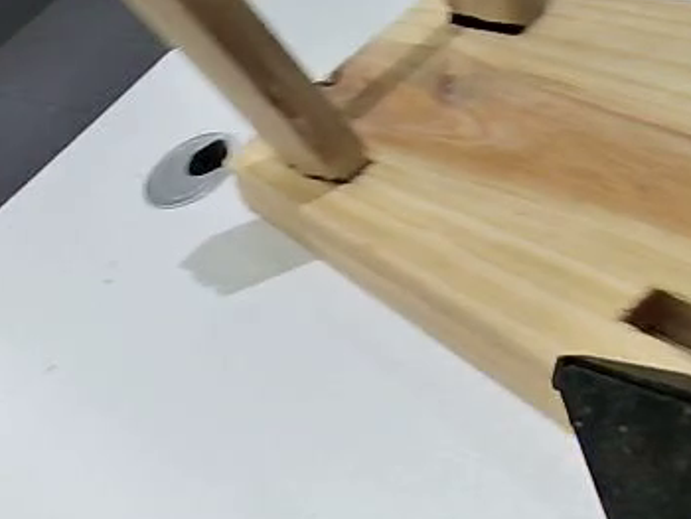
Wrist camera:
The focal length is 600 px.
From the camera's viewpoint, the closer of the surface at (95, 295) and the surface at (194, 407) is the surface at (194, 407).
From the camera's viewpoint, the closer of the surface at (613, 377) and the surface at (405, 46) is the surface at (613, 377).
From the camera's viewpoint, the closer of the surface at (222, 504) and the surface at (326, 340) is the surface at (222, 504).
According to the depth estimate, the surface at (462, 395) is 18.4 cm from the camera.
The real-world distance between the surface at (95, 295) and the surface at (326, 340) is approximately 15.3 cm.
